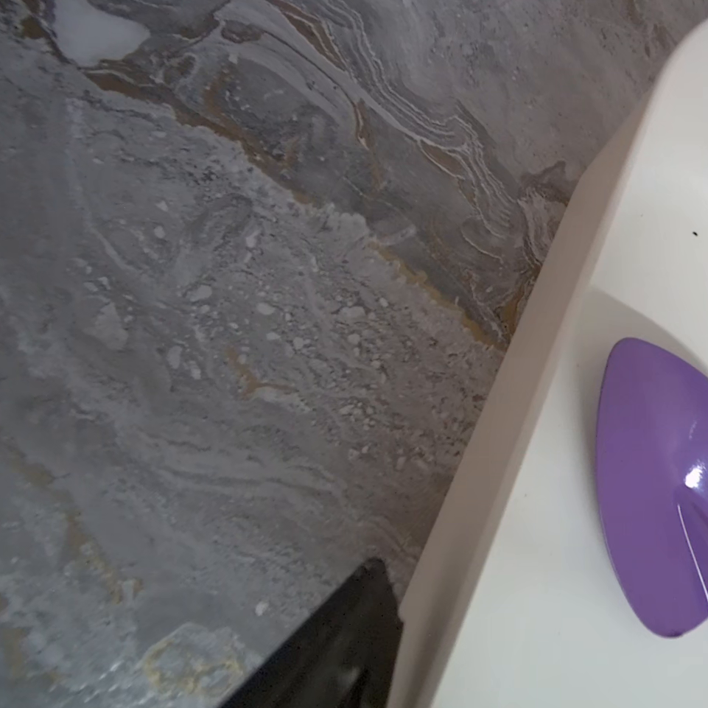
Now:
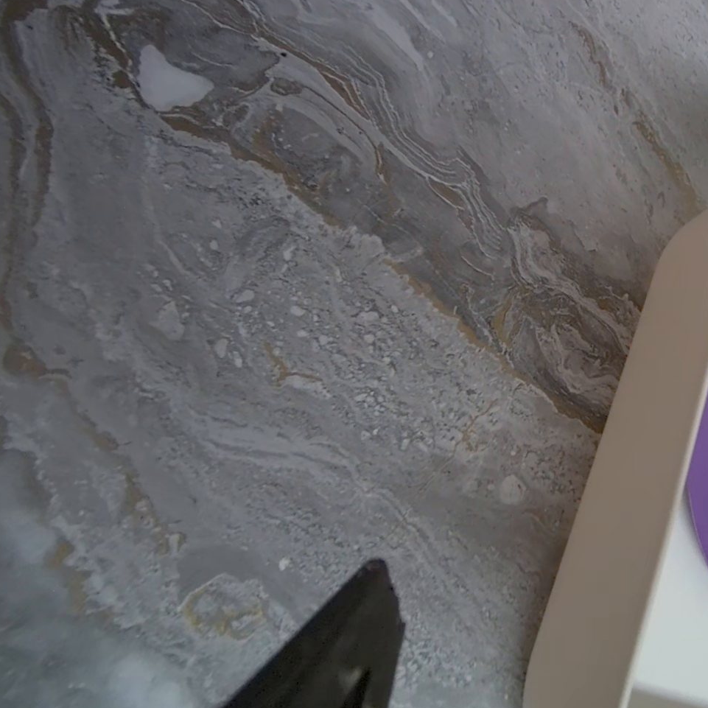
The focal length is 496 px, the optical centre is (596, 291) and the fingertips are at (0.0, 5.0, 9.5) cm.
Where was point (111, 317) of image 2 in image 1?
[37, 325]
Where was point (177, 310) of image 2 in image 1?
[117, 313]
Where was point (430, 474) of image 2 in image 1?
[432, 497]
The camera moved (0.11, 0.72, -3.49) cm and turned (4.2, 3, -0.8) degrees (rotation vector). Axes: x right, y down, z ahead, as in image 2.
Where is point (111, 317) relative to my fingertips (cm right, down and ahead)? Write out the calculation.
Same point in image 1: (37, 325)
Lens distortion: small
Corrected for the turn = (37, 325) rotated by (-4.2, -3, 0.8) degrees = (-31, 357)
Shift in x = -31 - 111 = -142 px
Pixels from centre = -31 - 596 = -627 px
Depth = (focal length * move right - pixels from centre * move ahead) / shift = (496 * 0.11 - (-627) * (-3.49)) / (-142) = (54.56 - 2188.23) / (-142) = -2133.67 / (-142) = 15.0 cm
Right of the camera = (x - centre x) * depth / focal length = (111 - 596) * 15.0 / 496 = -14.7 cm
Down from the camera = (y - centre y) * depth / focal length = (317 - 291) * 15.0 / 496 = 0.8 cm
Offset = (right, down, depth) - fingertips = (-14.7, 0.8, 15.0) - (0.0, 5.0, 9.5) = (-14.7, -4.2, 5.5) cm
Would closing now pinch that exact spot? no
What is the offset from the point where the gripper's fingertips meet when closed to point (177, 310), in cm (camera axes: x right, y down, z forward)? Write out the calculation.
Same point in image 1: (117, 313)
Lens distortion: small
Corrected for the turn = (117, 313) rotated by (-4.2, -3, 0.8) degrees = (61, 345)
Shift in x = 61 - 177 = -116 px
Pixels from centre = 61 - 596 = -535 px
Depth = (focal length * move right - pixels from centre * move ahead) / shift = (496 * 0.11 - (-535) * (-3.49)) / (-116) = (54.56 - 1867.15) / (-116) = -1812.59 / (-116) = 15.6 cm
Right of the camera = (x - centre x) * depth / focal length = (177 - 596) * 15.6 / 496 = -13.2 cm
Down from the camera = (y - centre y) * depth / focal length = (310 - 291) * 15.6 / 496 = 0.6 cm
Offset = (right, down, depth) - fingertips = (-13.2, 0.6, 15.6) - (0.0, 5.0, 9.5) = (-13.2, -4.4, 6.1) cm
Would closing now pinch that exact spot? no
